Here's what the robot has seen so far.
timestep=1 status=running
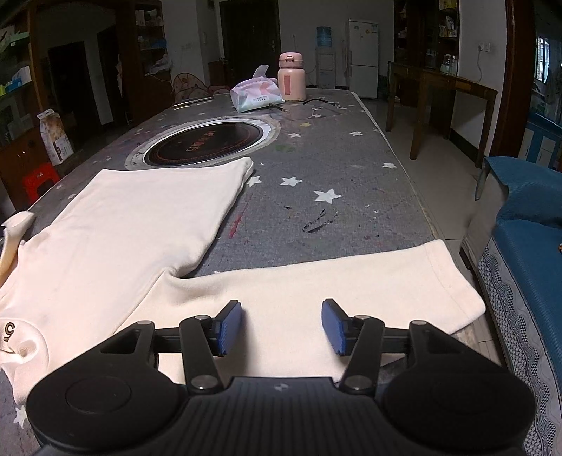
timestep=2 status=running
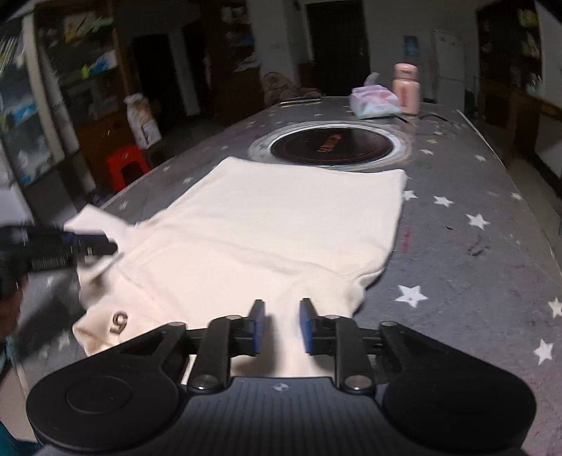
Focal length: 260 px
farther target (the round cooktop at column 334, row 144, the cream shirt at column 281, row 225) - The round cooktop
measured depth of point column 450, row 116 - 23.4 inches
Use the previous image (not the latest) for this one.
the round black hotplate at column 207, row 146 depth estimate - 17.4 inches
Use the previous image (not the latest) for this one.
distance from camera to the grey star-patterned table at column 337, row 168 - 12.8 inches
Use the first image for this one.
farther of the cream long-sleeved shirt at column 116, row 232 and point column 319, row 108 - Point column 319, row 108
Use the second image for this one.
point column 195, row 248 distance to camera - 9.6 inches
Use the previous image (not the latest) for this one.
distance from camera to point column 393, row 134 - 93.4 inches
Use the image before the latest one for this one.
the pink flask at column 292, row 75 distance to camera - 24.0 inches
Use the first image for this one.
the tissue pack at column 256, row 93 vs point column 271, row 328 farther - The tissue pack at column 256, row 93
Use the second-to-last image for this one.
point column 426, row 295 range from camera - 6.4 inches
